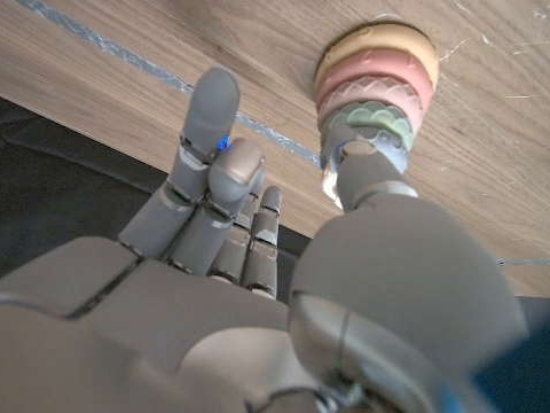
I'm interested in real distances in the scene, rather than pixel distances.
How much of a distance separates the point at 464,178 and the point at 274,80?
0.244 metres

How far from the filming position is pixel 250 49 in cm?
22.9

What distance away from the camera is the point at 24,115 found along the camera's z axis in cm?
39.3

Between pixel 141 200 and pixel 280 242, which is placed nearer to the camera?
pixel 141 200

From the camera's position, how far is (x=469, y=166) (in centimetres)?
30.8

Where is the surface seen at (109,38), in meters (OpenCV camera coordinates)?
(-0.167, -0.156, 0.244)

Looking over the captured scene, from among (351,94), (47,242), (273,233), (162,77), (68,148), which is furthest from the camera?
(68,148)

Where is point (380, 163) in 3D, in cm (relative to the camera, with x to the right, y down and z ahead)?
(3.3, -1.3, 8.8)

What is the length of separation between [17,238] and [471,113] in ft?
1.931

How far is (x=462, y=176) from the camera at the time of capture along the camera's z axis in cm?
32.4

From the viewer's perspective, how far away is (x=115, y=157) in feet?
1.472

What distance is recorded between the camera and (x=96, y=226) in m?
0.405

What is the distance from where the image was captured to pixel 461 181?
0.334m

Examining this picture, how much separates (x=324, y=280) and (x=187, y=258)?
54 mm

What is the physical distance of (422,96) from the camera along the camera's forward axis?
19.8 centimetres

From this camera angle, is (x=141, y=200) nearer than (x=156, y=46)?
No

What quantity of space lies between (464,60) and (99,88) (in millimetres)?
383

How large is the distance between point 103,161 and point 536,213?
64.4 cm

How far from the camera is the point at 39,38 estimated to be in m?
0.259

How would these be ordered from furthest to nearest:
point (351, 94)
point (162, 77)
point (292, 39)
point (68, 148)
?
point (68, 148), point (162, 77), point (292, 39), point (351, 94)

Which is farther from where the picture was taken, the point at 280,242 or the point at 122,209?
the point at 280,242

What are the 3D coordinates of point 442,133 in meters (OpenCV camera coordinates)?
(0.160, -0.064, 0.274)

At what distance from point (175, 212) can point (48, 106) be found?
0.457 m
